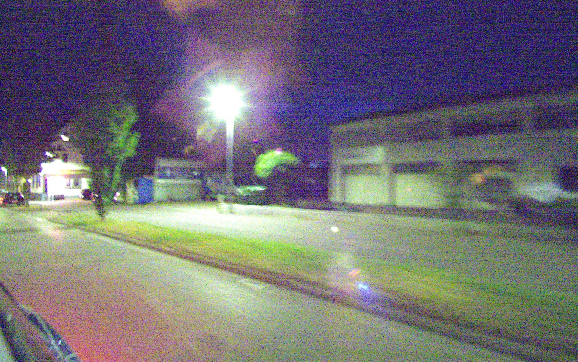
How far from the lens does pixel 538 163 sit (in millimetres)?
15300

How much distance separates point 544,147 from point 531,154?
583 millimetres

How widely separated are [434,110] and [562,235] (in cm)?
1212

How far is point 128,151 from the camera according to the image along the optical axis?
528 inches

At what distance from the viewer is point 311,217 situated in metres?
12.9

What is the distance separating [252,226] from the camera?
11.3 m

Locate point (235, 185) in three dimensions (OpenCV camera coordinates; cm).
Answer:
(-416, 45, 2570)

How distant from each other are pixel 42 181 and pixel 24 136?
1954 cm

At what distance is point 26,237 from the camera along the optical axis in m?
9.91

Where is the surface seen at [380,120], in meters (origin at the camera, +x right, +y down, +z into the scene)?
(6.63, -4.00, 20.73)

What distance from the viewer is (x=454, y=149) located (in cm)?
1785

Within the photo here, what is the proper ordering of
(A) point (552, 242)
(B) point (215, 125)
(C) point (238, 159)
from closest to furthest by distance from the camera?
1. (A) point (552, 242)
2. (C) point (238, 159)
3. (B) point (215, 125)

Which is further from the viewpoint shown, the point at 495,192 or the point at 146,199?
the point at 146,199

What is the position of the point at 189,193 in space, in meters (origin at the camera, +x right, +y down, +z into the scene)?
(-9.12, 1.29, 28.78)

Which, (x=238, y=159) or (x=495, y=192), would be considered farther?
(x=238, y=159)

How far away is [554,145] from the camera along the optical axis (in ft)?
48.9

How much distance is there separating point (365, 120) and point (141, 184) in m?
18.8

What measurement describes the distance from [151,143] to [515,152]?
29.5 meters

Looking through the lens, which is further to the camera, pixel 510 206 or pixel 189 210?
pixel 189 210

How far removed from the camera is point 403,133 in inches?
789

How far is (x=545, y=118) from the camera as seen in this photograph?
15449 mm

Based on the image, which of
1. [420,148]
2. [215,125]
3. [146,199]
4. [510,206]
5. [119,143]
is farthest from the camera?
[215,125]

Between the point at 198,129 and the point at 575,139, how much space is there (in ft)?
129
